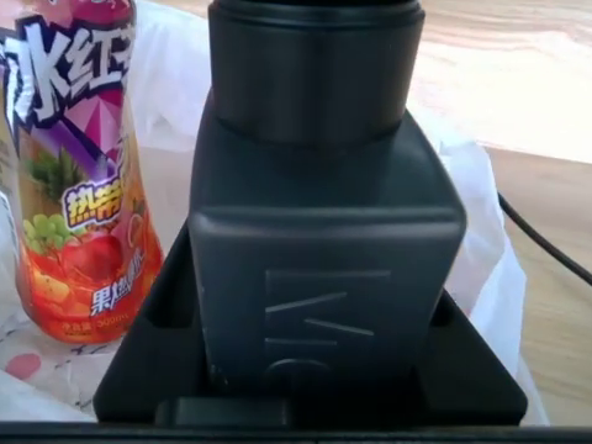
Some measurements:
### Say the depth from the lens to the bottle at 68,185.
13.9 centimeters

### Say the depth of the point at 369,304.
6.2 centimeters

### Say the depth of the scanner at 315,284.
5.9 centimeters

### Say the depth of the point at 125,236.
16.3 centimeters

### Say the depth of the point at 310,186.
5.7 centimeters

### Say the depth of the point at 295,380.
7.3 centimeters

